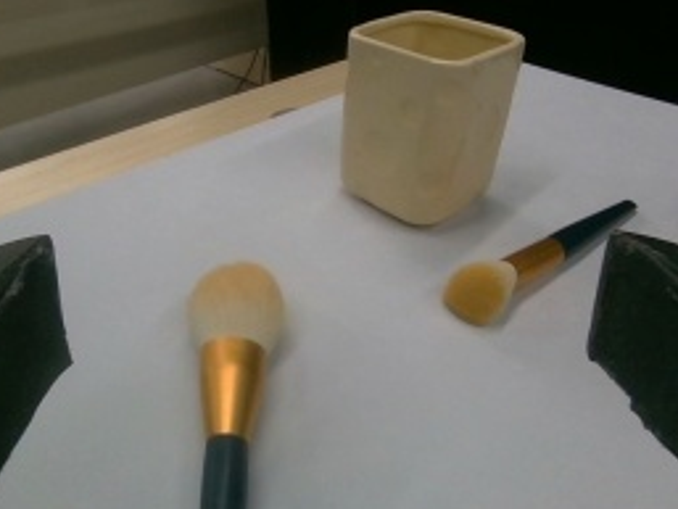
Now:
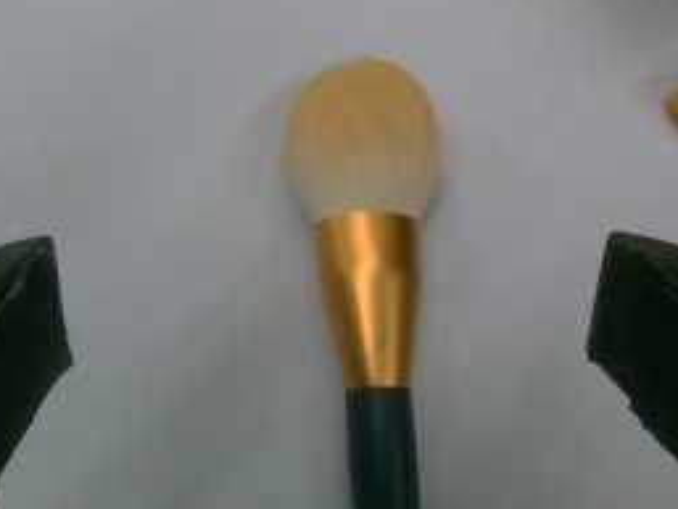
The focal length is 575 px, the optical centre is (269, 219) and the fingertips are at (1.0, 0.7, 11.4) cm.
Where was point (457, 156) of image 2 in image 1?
[305, 327]
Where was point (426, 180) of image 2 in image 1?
[269, 323]
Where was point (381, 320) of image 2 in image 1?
[233, 396]
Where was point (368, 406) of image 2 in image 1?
[221, 448]
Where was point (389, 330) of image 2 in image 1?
[237, 402]
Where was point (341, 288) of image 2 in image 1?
[210, 379]
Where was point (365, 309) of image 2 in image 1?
[223, 390]
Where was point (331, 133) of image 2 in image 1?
[211, 294]
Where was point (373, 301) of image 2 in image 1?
[229, 387]
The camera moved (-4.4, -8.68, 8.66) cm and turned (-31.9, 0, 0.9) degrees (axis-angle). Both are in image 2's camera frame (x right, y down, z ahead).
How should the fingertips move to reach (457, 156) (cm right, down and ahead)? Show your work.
Match in image 1: (305, 327)
Lens distortion: small
With the camera's turn undone = (305, 327) rotated by (31.9, 0, -0.9) degrees = (306, -5)
Disparity in y = -5 - 156 = -161 px
Pixels from centre = -5 - 219 = -224 px
Depth = (focal length × move down - pixels from centre × move ahead) / disparity = (575 × (-8.68) - (-224) × 8.66) / (-161) = (-4991 - (-1939.84)) / (-161) = -3051.16 / (-161) = 19.0 cm
Right of the camera = (x - centre x) × depth / focal length = (457 - 269) × 19.0 / 575 = 6.2 cm
Down from the camera = (y - centre y) × depth / focal length = (156 - 219) × 19.0 / 575 = -2.1 cm
From the fingertips = (right, down, depth) - fingertips = (6.2, -2.1, 19.0) - (1.0, 0.7, 11.4) = (5.2, -2.8, 7.6) cm
Between the fingers? no
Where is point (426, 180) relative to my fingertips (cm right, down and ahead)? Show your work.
Match in image 1: (269, 323)
Lens distortion: small
With the camera's turn undone = (269, 323) rotated by (31.9, 0, -0.9) degrees = (268, -9)
Disparity in y = -9 - 180 = -189 px
Pixels from centre = -9 - 219 = -228 px
Depth = (focal length × move down - pixels from centre × move ahead) / disparity = (575 × (-8.68) - (-228) × 8.66) / (-189) = (-4991 - (-1974.48)) / (-189) = -3016.52 / (-189) = 16.0 cm
Right of the camera = (x - centre x) × depth / focal length = (426 - 269) × 16.0 / 575 = 4.4 cm
Down from the camera = (y - centre y) × depth / focal length = (180 - 219) × 16.0 / 575 = -1.1 cm
From the fingertips = (right, down, depth) - fingertips = (4.4, -1.1, 16.0) - (1.0, 0.7, 11.4) = (3.4, -1.8, 4.6) cm
Between the fingers? no
